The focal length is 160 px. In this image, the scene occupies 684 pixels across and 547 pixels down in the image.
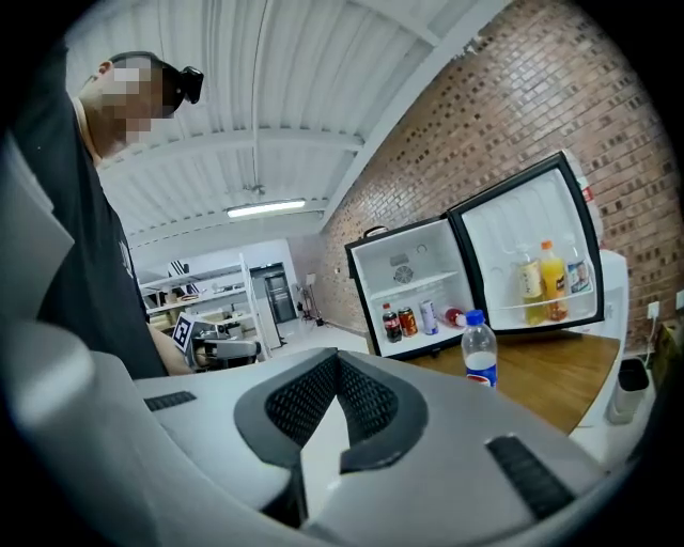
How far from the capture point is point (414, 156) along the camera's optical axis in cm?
126.1

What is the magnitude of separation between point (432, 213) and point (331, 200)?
6.809 feet

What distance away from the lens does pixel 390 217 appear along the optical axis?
176.0 centimetres

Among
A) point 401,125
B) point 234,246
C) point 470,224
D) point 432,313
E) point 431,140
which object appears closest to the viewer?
point 470,224

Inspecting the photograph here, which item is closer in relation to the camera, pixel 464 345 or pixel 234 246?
pixel 464 345

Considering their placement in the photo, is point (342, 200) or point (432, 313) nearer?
point (432, 313)

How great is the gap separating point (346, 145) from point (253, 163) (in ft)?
4.077

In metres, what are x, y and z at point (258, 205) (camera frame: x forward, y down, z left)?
(2.070, -0.898, 1.163)

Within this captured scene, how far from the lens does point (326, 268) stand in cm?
400.1

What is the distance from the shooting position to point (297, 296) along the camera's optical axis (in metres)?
4.709

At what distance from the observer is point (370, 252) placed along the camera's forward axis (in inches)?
26.14

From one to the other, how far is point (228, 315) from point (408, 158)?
3250mm

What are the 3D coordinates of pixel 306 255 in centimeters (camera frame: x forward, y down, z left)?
(467.8, -38.2, 99.5)

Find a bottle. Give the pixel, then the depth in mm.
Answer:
[480, 349], 202 mm

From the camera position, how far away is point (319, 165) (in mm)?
2225

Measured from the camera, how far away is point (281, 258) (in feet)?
15.035

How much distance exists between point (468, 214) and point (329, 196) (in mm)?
3114

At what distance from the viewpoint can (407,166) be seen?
136.0 centimetres
